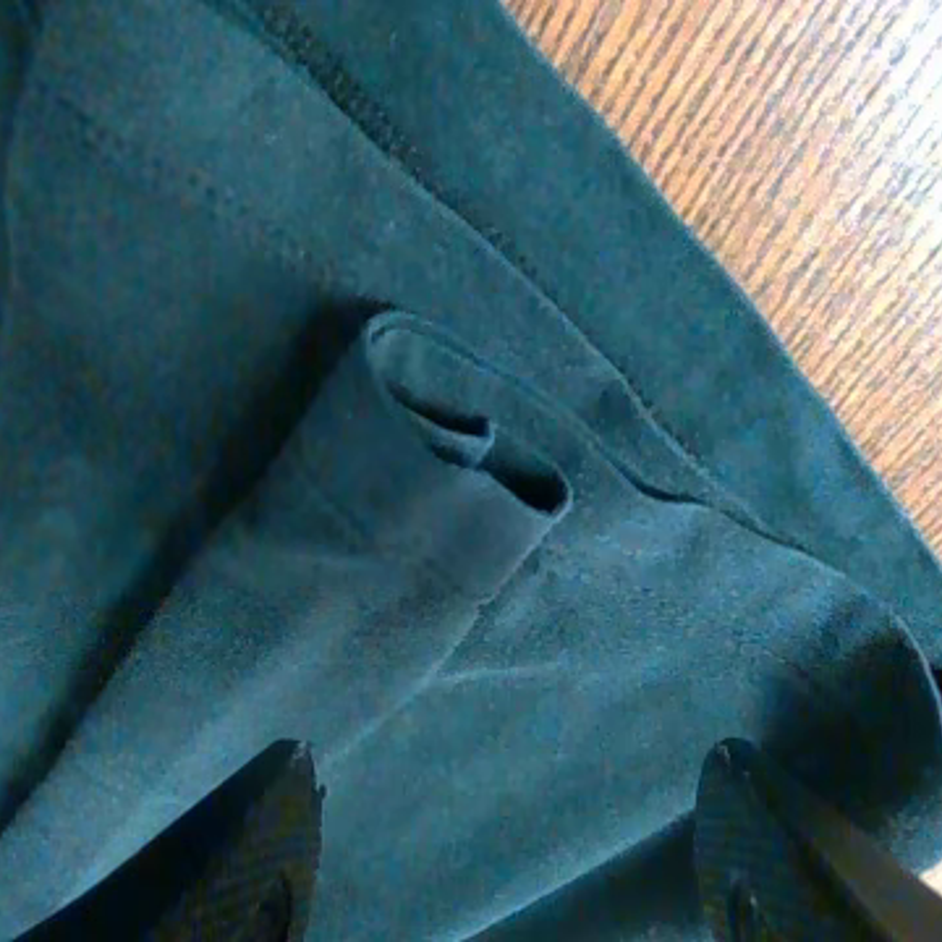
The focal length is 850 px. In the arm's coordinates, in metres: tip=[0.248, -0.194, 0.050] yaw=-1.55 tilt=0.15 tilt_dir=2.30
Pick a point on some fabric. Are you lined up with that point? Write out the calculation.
Fabric: at (249, 419)
Spot straight below the gripper: (544, 531)
Offset right in the image ~ -0.051 m
Offset up in the image ~ 0.013 m
Image right, in the arm's axes = (cos(yaw), sin(yaw)) = (cos(-1.55), sin(-1.55)) = (0.021, -1.000)
Image up, in the arm's axes = (-sin(yaw), cos(yaw)) = (1.000, 0.021)
Move = offset right * image right + offset up * image up = -0.051 * (0.021, -1.000) + 0.013 * (1.000, 0.021) = (0.012, 0.051) m
New position = tip + move = (0.248, -0.194) + (0.012, 0.051) = (0.260, -0.143) m
Distance to move = sqrt(0.012**2 + 0.051**2) = 0.052 m
Lined up (within 0.02 m)? 0.052 >= 0.02, so no
